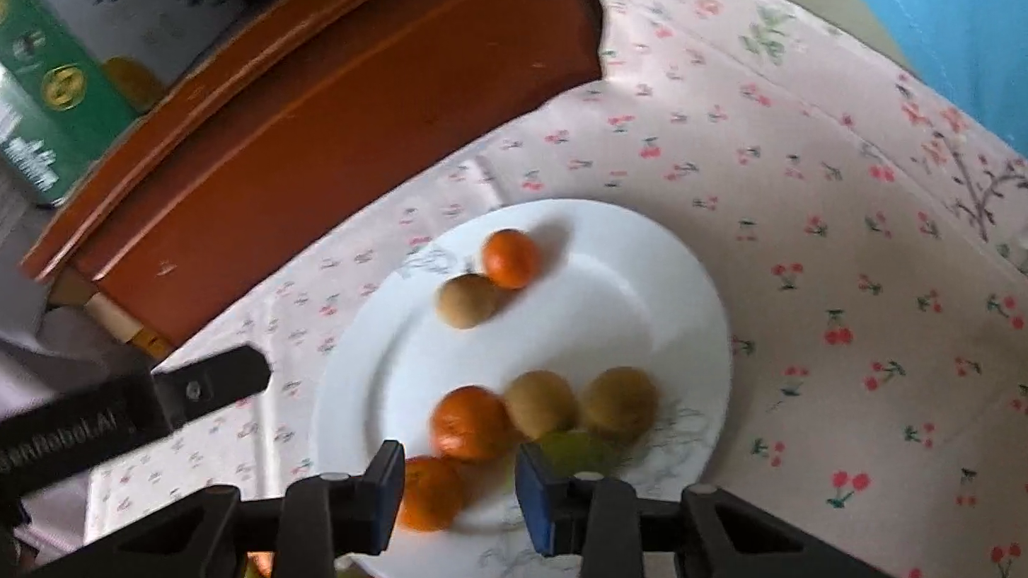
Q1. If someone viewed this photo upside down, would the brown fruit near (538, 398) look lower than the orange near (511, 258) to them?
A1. No

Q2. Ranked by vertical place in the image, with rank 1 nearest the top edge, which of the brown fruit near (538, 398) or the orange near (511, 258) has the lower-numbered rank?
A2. The orange

